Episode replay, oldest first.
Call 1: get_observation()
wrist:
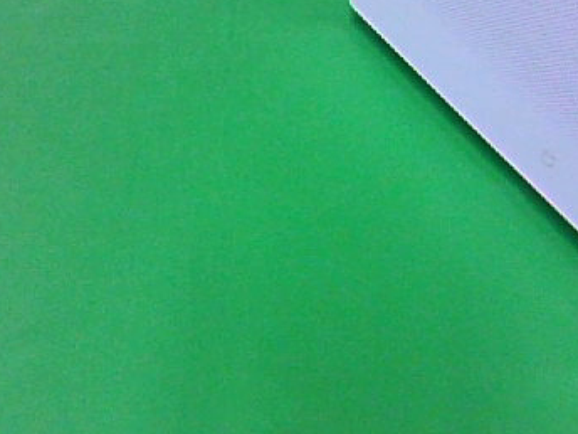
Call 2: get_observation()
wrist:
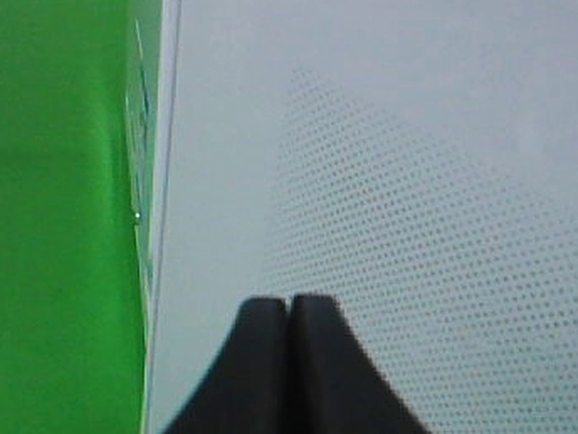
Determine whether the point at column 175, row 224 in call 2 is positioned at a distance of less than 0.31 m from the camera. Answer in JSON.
{"estimate": true}

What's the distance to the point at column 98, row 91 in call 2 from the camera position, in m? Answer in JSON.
{"estimate_m": 0.611}

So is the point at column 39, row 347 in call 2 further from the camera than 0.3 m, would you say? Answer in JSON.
{"estimate": true}

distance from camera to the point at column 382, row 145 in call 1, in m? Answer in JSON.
{"estimate_m": 0.470}

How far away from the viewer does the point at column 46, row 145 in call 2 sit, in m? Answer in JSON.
{"estimate_m": 0.547}

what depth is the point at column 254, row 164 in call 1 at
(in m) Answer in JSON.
{"estimate_m": 0.460}

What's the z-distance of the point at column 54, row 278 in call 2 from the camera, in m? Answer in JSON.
{"estimate_m": 0.447}

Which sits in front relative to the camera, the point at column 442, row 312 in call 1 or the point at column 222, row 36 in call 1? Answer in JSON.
{"estimate": "point at column 442, row 312 in call 1"}

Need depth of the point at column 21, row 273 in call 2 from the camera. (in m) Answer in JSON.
{"estimate_m": 0.448}

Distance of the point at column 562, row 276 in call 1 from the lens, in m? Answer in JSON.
{"estimate_m": 0.421}

